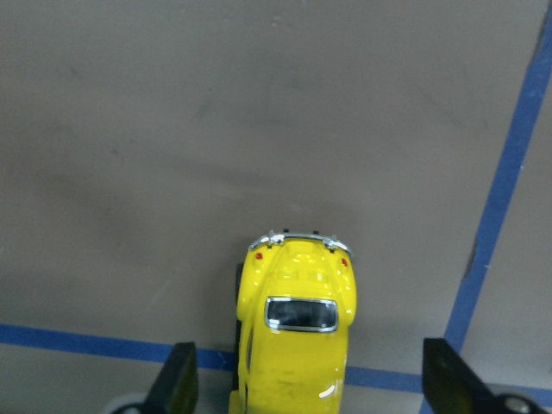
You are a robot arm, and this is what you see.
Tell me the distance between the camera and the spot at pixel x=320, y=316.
14.0 centimeters.

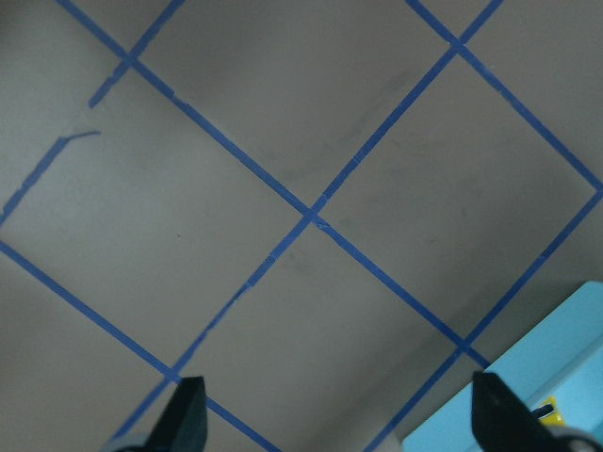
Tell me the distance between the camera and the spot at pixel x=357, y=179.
47.7 centimeters.

